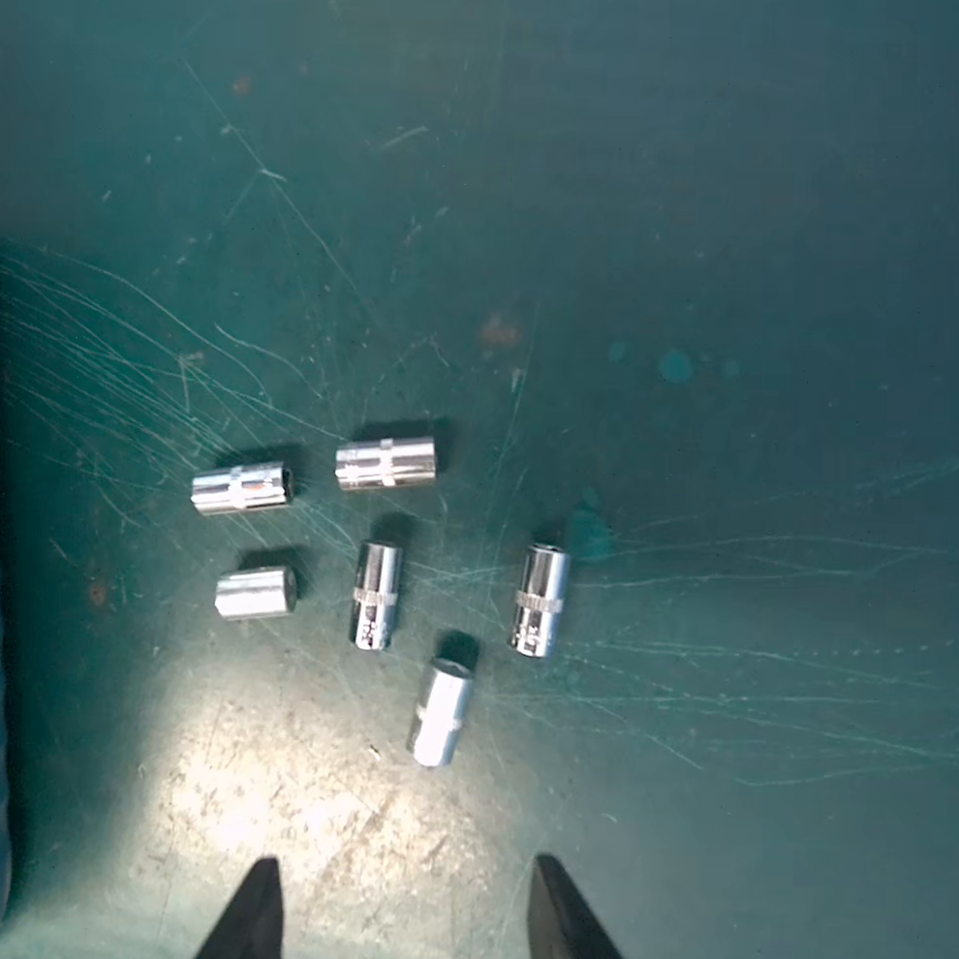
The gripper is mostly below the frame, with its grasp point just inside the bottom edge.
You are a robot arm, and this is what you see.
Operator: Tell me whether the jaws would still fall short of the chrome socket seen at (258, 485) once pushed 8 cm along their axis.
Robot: Yes
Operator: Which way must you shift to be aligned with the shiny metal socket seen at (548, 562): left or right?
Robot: Compared with the jaws, the shiny metal socket seen at (548, 562) is off to the right.
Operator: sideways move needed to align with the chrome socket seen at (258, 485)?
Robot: With respect to the gripper tips, the lateral displacement of the chrome socket seen at (258, 485) is 3.6 cm to the left.
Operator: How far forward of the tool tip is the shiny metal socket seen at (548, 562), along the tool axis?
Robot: The remaining forward travel before the fingers are even with the shiny metal socket seen at (548, 562) is 8.4 cm.
